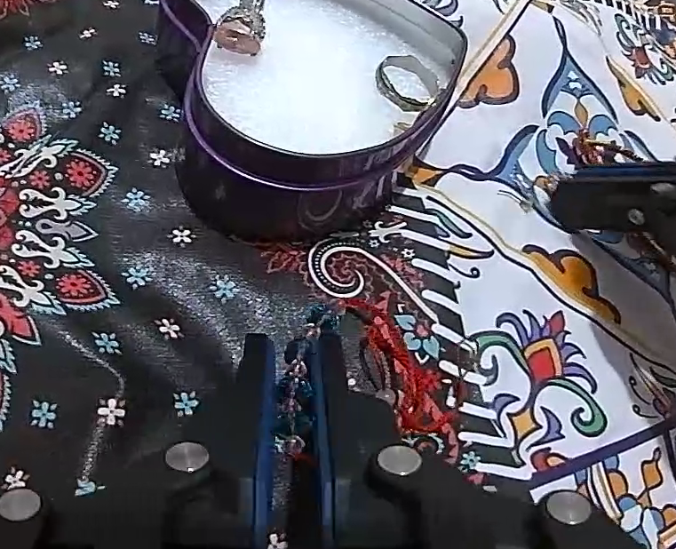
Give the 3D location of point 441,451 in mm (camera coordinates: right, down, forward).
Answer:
(25, 43, 127)

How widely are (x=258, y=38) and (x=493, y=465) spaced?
134 millimetres

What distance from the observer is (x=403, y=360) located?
0.451 feet

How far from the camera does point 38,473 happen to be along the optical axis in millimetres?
95

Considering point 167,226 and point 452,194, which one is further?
point 452,194

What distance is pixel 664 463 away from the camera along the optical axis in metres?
0.140

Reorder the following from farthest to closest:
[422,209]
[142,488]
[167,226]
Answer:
1. [422,209]
2. [167,226]
3. [142,488]

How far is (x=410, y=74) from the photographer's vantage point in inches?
6.46

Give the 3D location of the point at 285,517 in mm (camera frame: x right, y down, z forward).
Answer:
(-10, 50, 104)

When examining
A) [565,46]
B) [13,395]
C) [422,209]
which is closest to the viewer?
[13,395]

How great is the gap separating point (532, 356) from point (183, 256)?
0.101 meters

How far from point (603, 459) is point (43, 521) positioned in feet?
0.454

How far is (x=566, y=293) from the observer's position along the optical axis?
6.57 inches

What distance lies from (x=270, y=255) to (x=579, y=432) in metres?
0.100

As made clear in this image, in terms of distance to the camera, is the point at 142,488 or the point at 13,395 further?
the point at 13,395

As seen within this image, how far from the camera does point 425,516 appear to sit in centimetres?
7.0

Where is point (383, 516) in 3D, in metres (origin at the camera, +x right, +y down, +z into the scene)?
(0.007, 0.036, 0.075)

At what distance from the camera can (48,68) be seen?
147 millimetres

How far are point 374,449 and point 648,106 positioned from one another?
23.7 cm

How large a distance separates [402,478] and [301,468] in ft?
0.123

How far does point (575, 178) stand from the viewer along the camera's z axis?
17.9cm

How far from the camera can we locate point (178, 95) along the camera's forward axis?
0.158 meters
